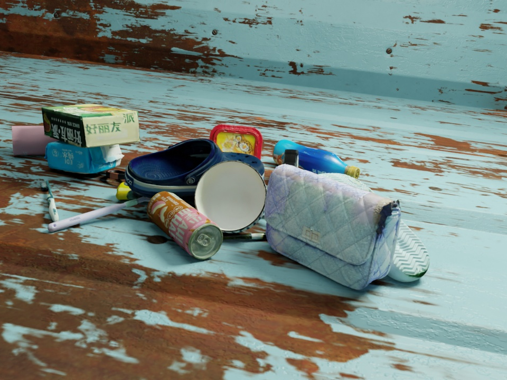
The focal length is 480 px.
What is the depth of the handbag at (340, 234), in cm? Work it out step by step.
Opposite edges: (264, 207), (394, 252)
Real size parallel to the image plane ≈ 19.5 cm
Apparent size = √((394 - 264)² + (252 - 207)²) = 138 px
Distance from the camera = focal length · real size / apparent size = 480 · 19.5 / 138 = 67.8 cm
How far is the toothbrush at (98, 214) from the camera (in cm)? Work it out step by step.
Opposite edges: (48, 229), (149, 198)
Real size parallel to the image plane ≈ 17.1 cm
Apparent size = √((149 - 48)² + (229 - 198)²) = 106 px
Distance from the camera = focal length · real size / apparent size = 480 · 17.1 / 106 = 77.4 cm
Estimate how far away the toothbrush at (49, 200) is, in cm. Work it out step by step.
Opposite edges: (43, 181), (56, 221)
Real size parallel to the image plane ≈ 7.2 cm
Apparent size = √((56 - 43)² + (221 - 181)²) = 42 px
Distance from the camera = focal length · real size / apparent size = 480 · 7.2 / 42 = 82.3 cm
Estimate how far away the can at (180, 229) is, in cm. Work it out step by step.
Opposite edges: (152, 196), (216, 253)
Real size parallel to the image plane ≈ 12.9 cm
Apparent size = √((216 - 152)² + (253 - 196)²) = 86 px
Distance from the camera = focal length · real size / apparent size = 480 · 12.9 / 86 = 72.0 cm
